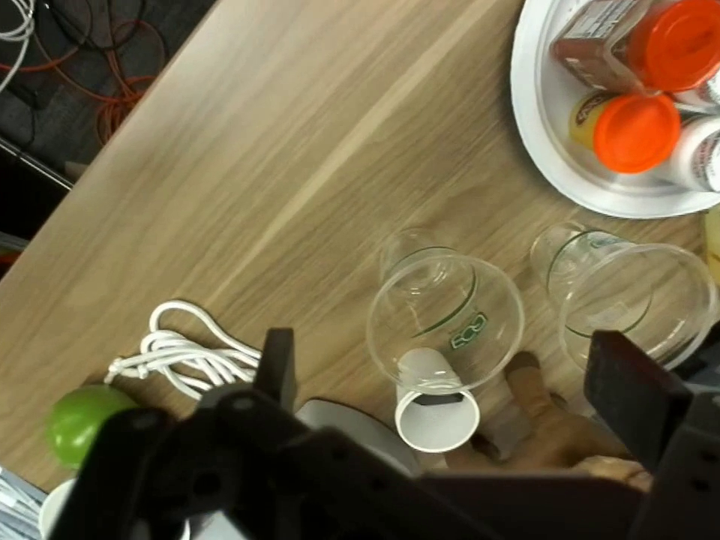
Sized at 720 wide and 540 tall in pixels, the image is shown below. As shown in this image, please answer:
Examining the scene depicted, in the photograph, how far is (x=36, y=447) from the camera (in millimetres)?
487

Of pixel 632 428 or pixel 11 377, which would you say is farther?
pixel 11 377

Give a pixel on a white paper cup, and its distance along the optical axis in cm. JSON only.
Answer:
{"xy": [439, 424], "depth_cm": 42.5}

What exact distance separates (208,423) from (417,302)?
34.4cm

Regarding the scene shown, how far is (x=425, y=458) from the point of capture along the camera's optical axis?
496 mm

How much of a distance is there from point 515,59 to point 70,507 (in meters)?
0.356

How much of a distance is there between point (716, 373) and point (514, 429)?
0.570 feet

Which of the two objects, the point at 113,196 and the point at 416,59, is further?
the point at 113,196

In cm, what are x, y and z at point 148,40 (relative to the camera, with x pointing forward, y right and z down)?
(132.9, -51.8, -56.0)

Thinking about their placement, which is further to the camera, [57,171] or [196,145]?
[57,171]

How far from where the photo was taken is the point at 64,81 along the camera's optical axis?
134.9 centimetres

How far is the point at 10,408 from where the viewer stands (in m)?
0.466

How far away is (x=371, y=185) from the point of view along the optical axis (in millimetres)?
404

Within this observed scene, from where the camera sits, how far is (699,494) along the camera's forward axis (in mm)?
84

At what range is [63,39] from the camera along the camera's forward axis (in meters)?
1.310

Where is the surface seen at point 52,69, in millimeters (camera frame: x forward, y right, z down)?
(1334, -759, -496)

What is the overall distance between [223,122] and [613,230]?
30.5 cm

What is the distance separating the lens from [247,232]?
1.357 feet
